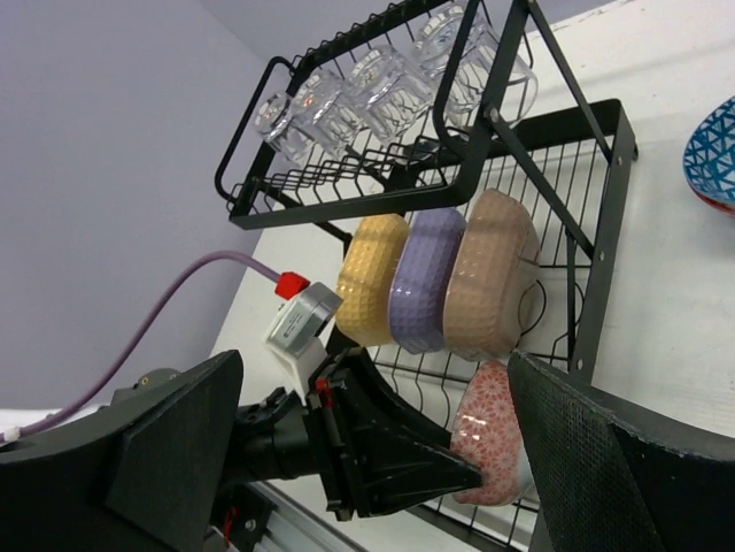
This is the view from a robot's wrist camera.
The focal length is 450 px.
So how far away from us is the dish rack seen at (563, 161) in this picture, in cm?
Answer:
Somewhere near 48.5 centimeters.
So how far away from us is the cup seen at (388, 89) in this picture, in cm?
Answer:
Somewhere near 29.6 centimeters.
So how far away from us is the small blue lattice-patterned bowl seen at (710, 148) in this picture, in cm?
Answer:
Somewhere near 35.4 centimeters.
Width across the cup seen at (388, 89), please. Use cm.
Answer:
5.8 centimeters
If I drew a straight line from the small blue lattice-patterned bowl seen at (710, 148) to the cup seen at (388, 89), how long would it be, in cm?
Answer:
Around 26.4 centimeters, point to point.
